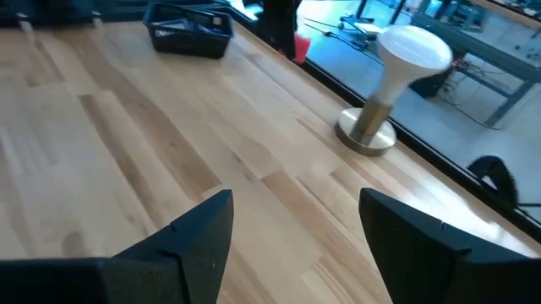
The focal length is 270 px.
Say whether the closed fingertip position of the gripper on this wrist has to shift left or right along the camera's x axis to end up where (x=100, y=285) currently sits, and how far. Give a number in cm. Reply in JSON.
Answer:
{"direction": "left", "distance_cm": 3.4}

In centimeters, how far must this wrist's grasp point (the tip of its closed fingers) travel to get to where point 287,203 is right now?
23.0

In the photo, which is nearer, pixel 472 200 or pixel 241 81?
pixel 472 200

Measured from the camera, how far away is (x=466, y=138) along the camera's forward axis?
220.3 centimetres

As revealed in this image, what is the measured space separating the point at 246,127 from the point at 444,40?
8.821 ft

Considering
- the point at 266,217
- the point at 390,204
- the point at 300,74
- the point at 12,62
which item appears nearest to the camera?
the point at 390,204

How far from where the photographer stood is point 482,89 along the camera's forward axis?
8.510ft

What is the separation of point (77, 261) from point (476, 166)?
1.750ft

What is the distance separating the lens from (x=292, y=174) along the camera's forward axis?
37.1 centimetres

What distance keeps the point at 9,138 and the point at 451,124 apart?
2.68m

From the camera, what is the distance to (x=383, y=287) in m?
0.29

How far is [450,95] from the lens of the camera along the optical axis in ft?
8.59

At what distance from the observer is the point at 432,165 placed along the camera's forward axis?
1.497 ft

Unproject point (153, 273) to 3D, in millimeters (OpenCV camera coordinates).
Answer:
(-22, 21, 48)

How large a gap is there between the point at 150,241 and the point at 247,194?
267 millimetres

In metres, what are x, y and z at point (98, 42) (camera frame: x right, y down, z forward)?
(-0.318, -0.196, 0.484)

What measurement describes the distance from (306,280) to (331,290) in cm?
2.7

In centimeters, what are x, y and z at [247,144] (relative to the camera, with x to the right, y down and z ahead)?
(-4.2, -1.1, 39.1)

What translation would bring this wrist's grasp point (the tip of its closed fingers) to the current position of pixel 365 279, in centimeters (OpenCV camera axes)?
(8.3, 11.6, 17.8)

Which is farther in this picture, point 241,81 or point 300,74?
point 300,74

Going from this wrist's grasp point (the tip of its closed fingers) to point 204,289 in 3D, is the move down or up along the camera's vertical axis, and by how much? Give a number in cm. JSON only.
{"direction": "down", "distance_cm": 1.9}

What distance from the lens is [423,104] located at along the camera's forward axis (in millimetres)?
2438

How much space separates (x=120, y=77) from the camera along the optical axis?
0.43 metres

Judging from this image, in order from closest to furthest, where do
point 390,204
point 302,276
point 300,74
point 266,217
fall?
point 390,204
point 302,276
point 266,217
point 300,74

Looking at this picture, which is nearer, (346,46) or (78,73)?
(78,73)

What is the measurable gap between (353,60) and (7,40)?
2729mm

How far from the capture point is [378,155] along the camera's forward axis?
0.44 meters
